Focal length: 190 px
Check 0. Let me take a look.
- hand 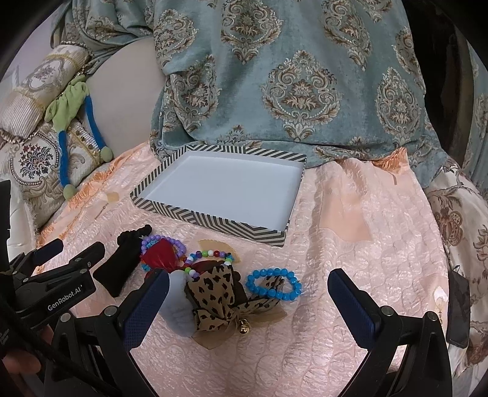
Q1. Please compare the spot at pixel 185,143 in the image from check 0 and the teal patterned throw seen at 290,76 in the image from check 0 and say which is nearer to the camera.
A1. teal patterned throw seen at 290,76 in the image from check 0

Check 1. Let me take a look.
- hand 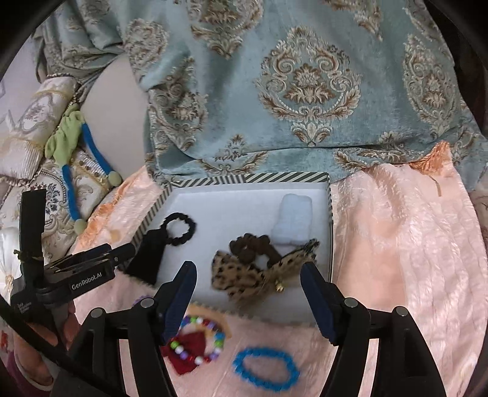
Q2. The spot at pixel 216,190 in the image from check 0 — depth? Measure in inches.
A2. 15

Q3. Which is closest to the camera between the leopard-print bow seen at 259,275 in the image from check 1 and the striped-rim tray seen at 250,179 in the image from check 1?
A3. leopard-print bow

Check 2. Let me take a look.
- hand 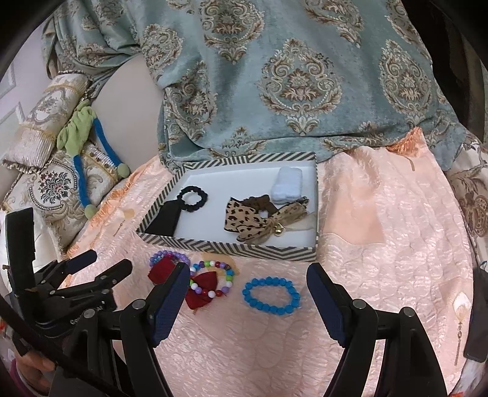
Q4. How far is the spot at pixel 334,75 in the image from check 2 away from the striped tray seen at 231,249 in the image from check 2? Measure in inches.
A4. 18

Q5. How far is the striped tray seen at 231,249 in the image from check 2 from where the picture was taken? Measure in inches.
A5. 10

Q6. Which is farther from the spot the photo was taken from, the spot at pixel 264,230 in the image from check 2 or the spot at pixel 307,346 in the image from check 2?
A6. spot at pixel 264,230 in the image from check 2

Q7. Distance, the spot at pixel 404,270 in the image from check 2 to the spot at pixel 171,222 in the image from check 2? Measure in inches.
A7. 15

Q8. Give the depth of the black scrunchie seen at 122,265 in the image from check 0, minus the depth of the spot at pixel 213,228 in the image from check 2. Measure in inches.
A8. -4

